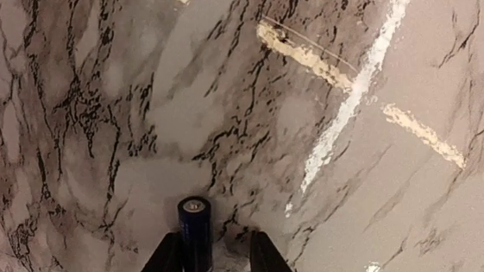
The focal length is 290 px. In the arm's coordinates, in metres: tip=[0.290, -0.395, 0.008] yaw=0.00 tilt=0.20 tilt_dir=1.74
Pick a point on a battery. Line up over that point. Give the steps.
Battery: at (195, 249)
Where the gripper would land: (216, 245)
Error right in the picture ≈ -0.007 m
Error up in the picture ≈ 0.001 m
Picture right, in the arm's axes = (cos(yaw), sin(yaw)) = (cos(0.00), sin(0.00)) = (1.000, 0.000)
Picture up, in the arm's axes = (-sin(yaw), cos(yaw)) = (0.000, 1.000)
Move = error right · picture right + error up · picture up = -0.007 · (1.000, 0.000) + 0.001 · (0.000, 1.000) = (-0.007, 0.001) m
Target = tip + move = (0.290, -0.395) + (-0.007, 0.001) = (0.283, -0.394) m
Length of the move = √((-0.007)² + 0.001²) = 0.007 m
Lined up before moving (within 0.02 m)? 0.007 < 0.02, so yes
